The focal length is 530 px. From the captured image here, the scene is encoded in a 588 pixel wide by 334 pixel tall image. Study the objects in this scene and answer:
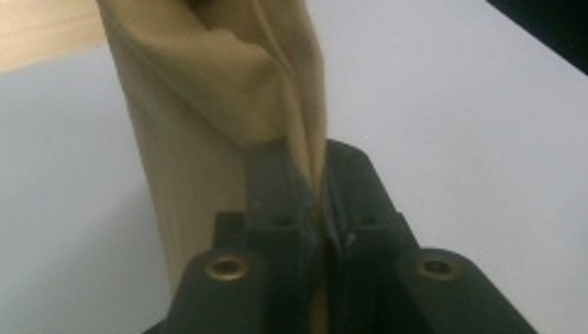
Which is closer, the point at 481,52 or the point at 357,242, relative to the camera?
the point at 357,242

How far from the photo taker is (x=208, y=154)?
120mm

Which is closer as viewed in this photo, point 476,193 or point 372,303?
point 372,303

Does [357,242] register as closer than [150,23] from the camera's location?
Yes

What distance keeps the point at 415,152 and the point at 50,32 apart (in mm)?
273

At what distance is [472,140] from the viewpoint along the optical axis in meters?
0.41

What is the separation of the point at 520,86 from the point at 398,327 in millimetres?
457

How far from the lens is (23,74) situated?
0.30 metres

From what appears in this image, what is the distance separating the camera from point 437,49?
0.47m

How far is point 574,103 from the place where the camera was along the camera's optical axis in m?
0.49

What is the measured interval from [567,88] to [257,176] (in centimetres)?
48.6

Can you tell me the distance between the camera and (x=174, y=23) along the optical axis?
11.2 centimetres

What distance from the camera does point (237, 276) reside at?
0.227 ft

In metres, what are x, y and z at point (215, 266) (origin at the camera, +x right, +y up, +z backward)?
(-0.011, -0.014, -0.072)

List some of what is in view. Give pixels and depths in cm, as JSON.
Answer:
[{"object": "cloth", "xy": [203, 40], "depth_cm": 10.4}]

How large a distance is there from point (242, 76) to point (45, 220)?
19.8 centimetres

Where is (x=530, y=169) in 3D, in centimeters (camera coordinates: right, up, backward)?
(17.6, -0.2, -41.1)

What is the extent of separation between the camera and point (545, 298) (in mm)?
337
